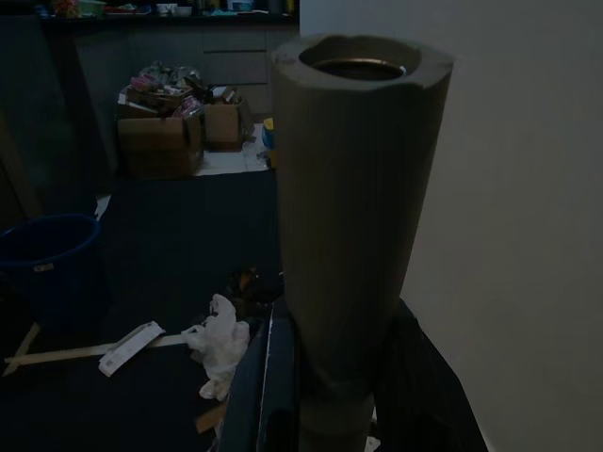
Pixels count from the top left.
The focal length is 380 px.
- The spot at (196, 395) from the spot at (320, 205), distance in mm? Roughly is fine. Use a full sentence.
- A string stretched from the spot at (196, 395) to the spot at (320, 205) would measure 824 millimetres.
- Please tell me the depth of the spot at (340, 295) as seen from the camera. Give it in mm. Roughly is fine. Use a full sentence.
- The spot at (340, 295) appears at a camera distance of 68 millimetres.
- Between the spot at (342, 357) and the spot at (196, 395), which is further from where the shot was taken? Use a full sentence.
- In this photo, of the spot at (196, 395) and the spot at (342, 357), the more distant one is the spot at (196, 395).
